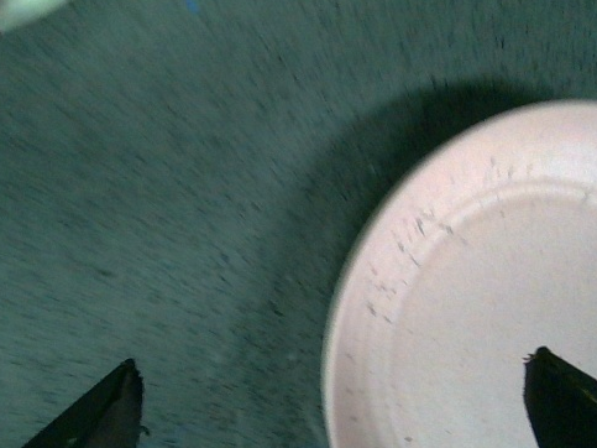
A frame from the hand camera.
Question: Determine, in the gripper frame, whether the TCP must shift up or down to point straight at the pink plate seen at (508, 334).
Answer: down

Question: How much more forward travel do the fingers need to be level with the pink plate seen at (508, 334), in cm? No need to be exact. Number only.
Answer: 11

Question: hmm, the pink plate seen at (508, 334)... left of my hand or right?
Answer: right

